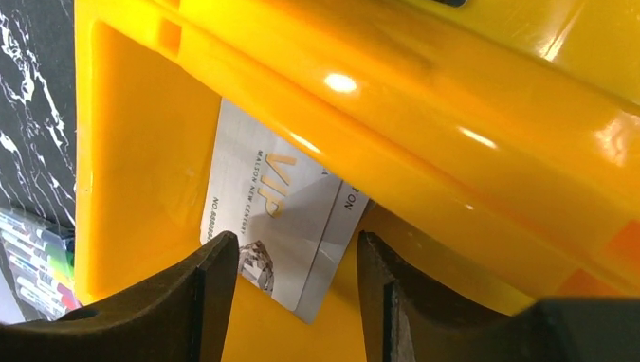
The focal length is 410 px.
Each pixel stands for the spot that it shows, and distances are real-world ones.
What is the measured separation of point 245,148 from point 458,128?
0.348 ft

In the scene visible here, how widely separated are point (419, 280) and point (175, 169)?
104 mm

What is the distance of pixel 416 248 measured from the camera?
0.490 ft

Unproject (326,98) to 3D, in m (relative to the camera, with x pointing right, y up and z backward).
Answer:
(0.001, 0.015, -0.077)

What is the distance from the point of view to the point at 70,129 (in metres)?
0.275

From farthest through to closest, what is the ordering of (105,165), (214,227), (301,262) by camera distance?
1. (214,227)
2. (301,262)
3. (105,165)

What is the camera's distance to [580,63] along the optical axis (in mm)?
111

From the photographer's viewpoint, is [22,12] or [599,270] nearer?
[599,270]

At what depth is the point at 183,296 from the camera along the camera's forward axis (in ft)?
0.286

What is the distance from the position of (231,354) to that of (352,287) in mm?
53

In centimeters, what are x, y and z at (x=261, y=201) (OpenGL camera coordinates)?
(-2.3, -0.8, -15.9)

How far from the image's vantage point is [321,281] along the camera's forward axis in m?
0.153

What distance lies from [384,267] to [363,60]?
53 millimetres

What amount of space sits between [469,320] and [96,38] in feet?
0.373

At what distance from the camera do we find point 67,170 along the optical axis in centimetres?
29.6

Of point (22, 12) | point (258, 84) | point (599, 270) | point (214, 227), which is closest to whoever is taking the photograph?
point (599, 270)

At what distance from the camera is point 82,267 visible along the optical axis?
0.156 m

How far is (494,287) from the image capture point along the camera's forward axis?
0.140m

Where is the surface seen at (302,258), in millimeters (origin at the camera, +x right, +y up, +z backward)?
(-6, -29, -154)

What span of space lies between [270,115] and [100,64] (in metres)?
0.063

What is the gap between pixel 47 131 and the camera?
0.295 m

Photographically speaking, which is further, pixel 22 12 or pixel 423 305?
pixel 22 12

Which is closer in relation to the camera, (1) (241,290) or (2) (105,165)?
(2) (105,165)
